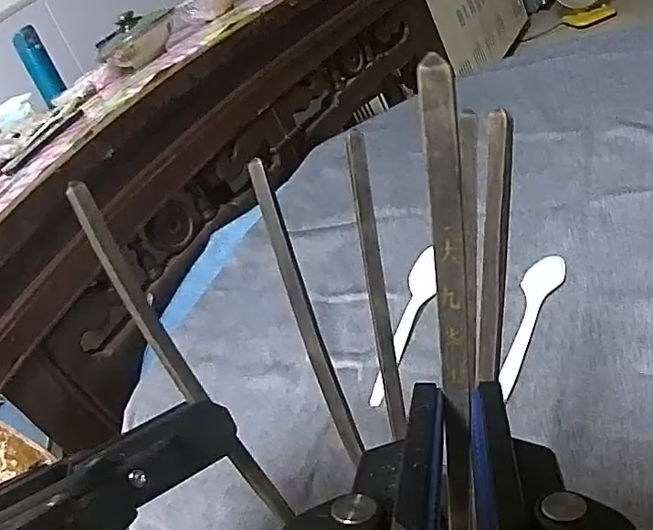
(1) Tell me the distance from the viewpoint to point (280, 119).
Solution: 72.3 cm.
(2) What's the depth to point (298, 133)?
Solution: 74.9 cm.
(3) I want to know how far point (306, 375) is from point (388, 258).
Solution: 12.6 cm.
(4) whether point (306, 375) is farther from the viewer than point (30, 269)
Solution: No.
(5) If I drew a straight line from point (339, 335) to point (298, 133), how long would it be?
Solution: 40.0 cm.
